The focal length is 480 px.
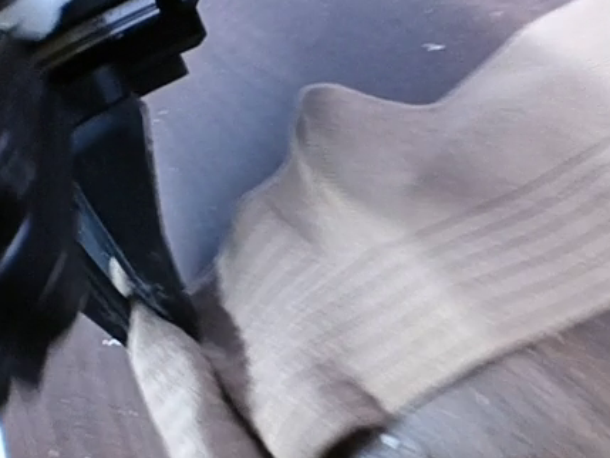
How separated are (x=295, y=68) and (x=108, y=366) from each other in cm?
14.0

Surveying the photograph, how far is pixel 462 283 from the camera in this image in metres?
0.11

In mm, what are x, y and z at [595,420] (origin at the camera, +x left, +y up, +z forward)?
(-60, -40, 82)

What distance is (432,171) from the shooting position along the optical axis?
0.13 m

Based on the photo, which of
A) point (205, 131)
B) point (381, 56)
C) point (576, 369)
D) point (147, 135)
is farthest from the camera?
point (205, 131)

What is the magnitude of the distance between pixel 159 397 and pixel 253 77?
131 millimetres

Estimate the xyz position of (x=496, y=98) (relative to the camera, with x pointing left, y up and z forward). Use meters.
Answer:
(-0.053, 0.037, 0.124)

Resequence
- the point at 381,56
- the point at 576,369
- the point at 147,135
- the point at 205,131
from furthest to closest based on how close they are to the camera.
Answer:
the point at 205,131 → the point at 381,56 → the point at 147,135 → the point at 576,369

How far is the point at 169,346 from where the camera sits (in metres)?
0.13

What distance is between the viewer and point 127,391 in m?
0.17

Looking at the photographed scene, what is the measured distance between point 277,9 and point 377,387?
0.17 meters

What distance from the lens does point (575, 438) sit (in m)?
0.08

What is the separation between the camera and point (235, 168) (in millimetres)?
177

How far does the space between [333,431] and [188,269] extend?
0.281 ft

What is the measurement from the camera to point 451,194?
121mm

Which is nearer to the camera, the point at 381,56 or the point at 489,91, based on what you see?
the point at 489,91

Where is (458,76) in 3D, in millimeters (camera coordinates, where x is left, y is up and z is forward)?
(-45, 46, 135)

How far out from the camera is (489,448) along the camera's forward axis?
0.09m

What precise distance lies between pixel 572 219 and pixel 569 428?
0.156 ft

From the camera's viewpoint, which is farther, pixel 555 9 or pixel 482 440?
pixel 555 9

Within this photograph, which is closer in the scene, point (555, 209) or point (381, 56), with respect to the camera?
point (555, 209)

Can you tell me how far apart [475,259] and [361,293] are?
0.101ft

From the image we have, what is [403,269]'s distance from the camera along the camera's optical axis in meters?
0.12
